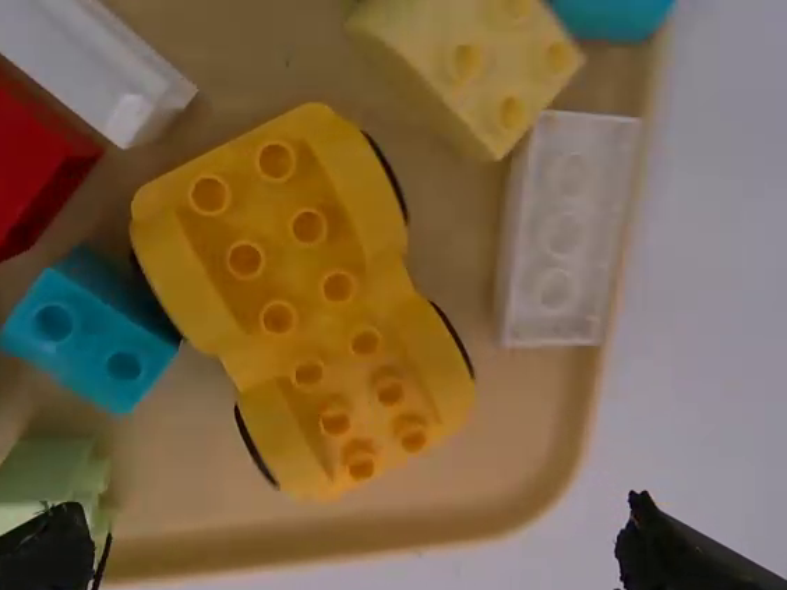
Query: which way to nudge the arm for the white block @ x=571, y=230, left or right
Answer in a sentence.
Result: The side of the gripper that the white block @ x=571, y=230 is on is the right.
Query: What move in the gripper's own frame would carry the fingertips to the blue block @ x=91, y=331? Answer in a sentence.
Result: The arm brings its fingertips to the blue block @ x=91, y=331 by translating the gripper 0.056 metres left, 0.023 metres up and 0.035 metres forward.
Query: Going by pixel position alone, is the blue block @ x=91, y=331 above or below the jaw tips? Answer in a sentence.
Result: The blue block @ x=91, y=331 appears above the jaw tips in the photo.
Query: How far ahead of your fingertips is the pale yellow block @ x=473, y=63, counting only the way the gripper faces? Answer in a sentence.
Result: To be level with the pale yellow block @ x=473, y=63, the gripper must still advance 0.070 metres.
